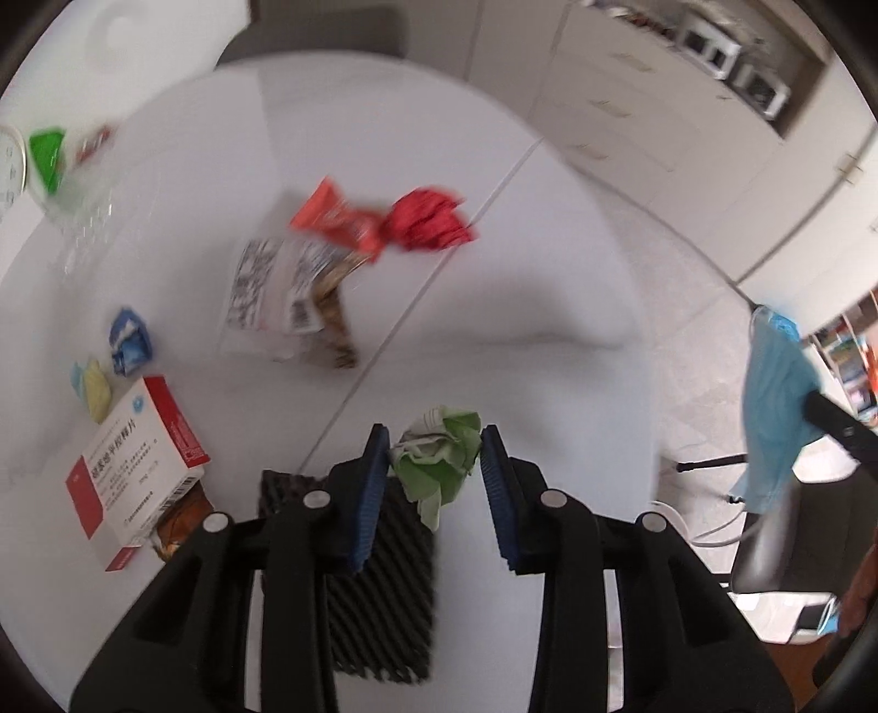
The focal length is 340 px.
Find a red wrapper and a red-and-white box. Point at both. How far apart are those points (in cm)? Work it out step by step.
Red wrapper: at (422, 221), depth ≈ 22.6 cm
Red-and-white box: at (157, 444), depth ≈ 15.1 cm
Gap across the image ≈ 22.0 cm
Depth gap = 22.6 - 15.1 = 7.5 cm
Straight-line distance = sqrt(gap across the image^2 + depth gap^2) = sqrt(22.0^2 + 7.5^2) = 23.2 cm
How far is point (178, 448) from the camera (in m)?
0.153
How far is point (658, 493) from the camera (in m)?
0.936
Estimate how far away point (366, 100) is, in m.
0.353
